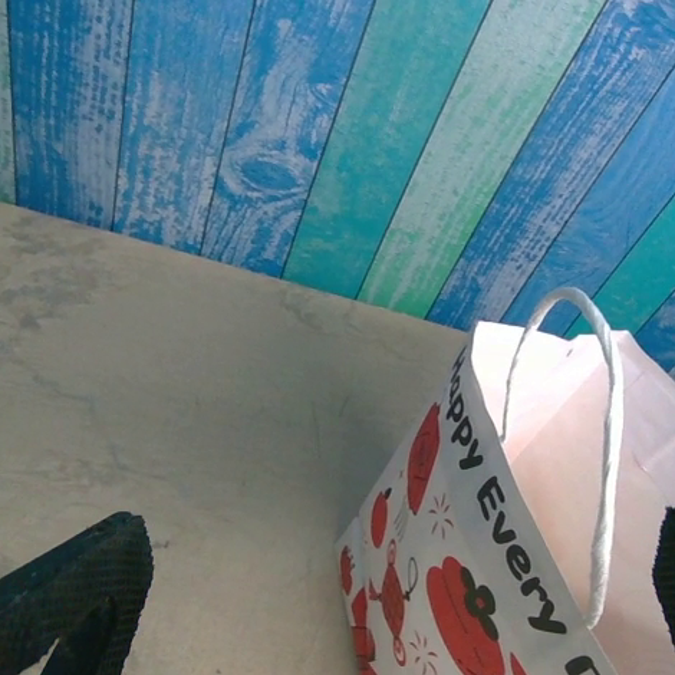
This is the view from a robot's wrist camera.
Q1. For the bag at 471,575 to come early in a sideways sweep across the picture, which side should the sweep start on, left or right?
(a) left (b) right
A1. b

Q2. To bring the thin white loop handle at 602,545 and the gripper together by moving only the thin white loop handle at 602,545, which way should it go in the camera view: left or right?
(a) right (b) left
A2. b

